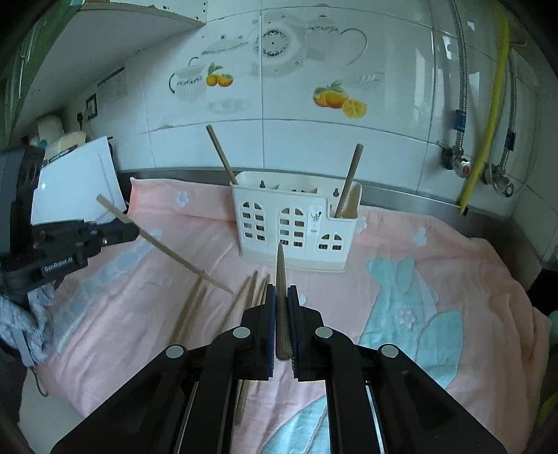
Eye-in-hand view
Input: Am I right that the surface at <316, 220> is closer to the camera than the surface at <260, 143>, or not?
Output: Yes
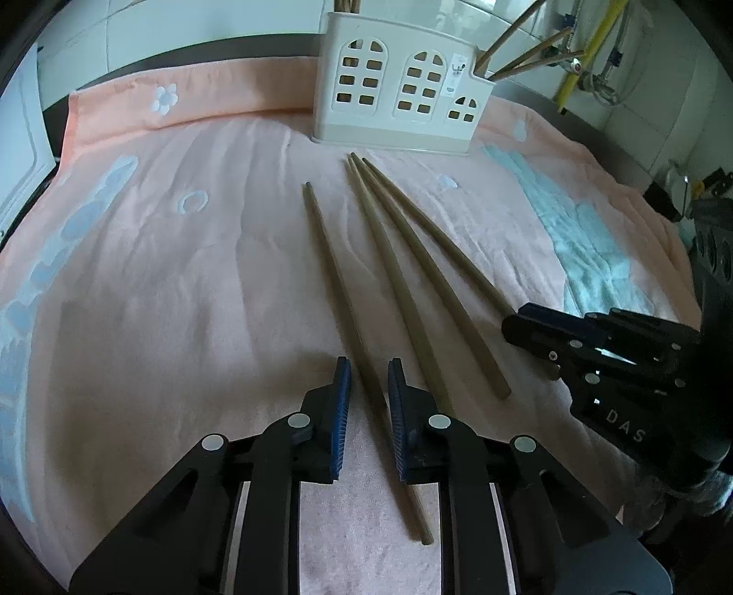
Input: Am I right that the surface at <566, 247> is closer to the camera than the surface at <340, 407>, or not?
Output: No
